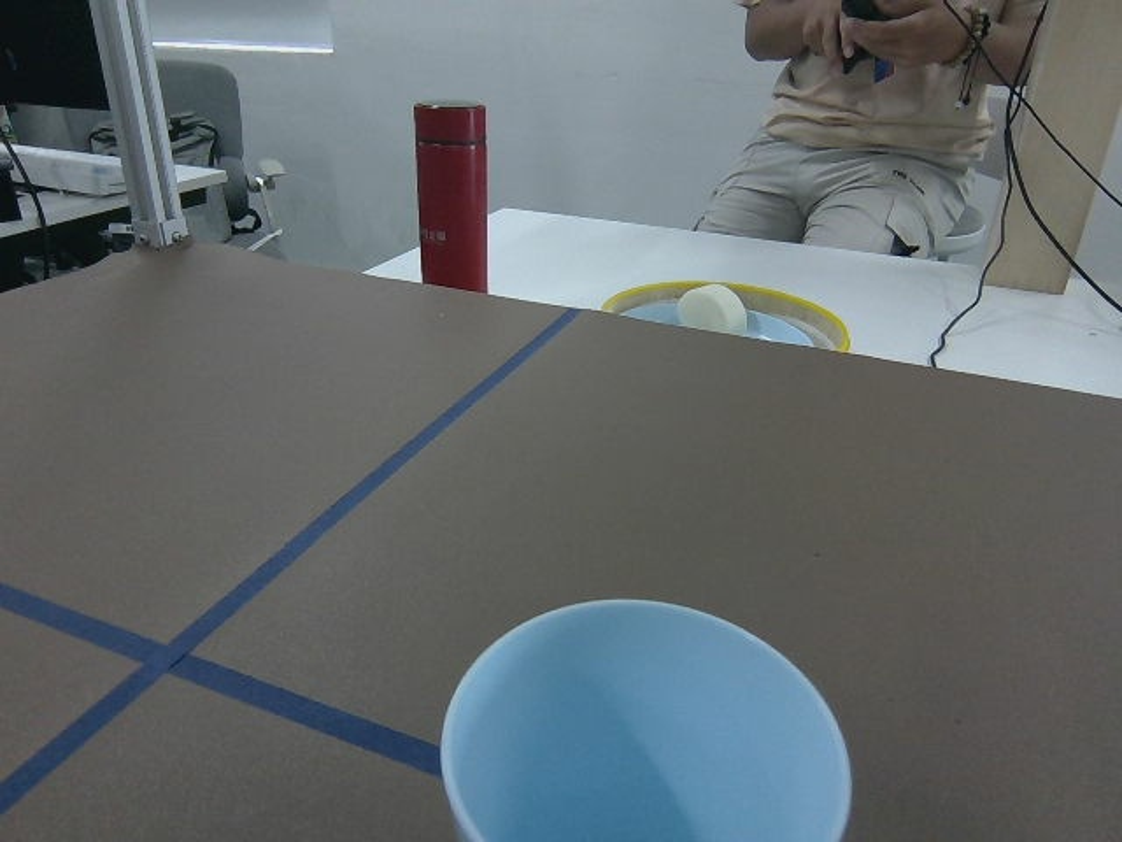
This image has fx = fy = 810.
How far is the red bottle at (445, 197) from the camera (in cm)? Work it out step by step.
Actual span ≈ 6.2 cm
Edges: (417, 198), (486, 196)
Apparent span = √((486 − 417)² + (198 − 196)²) = 69 px
Depth = focal length × actual span ÷ apparent span = 810 × 6.2 ÷ 69 = 72.8 cm
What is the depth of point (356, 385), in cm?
49.2
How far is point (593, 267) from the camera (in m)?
1.080
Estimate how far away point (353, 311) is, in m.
0.602
